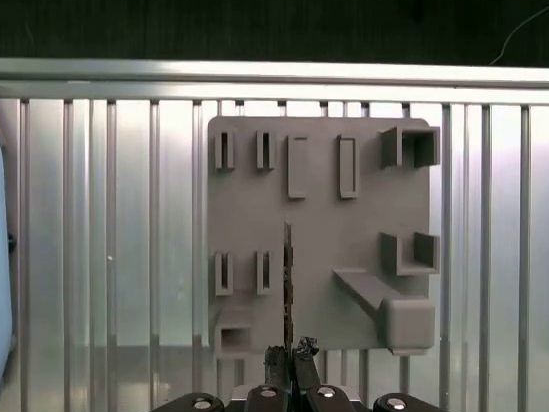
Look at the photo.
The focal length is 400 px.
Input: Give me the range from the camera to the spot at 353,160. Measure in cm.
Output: 36.0 centimeters.
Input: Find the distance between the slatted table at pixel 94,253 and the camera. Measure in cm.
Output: 36.0 centimeters.
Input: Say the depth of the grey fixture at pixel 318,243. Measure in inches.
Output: 14.5 inches.
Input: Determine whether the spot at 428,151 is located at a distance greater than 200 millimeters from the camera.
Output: Yes.
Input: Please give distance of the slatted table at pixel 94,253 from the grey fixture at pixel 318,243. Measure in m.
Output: 0.207 meters.
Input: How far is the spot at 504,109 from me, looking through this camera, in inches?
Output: 15.3 inches.
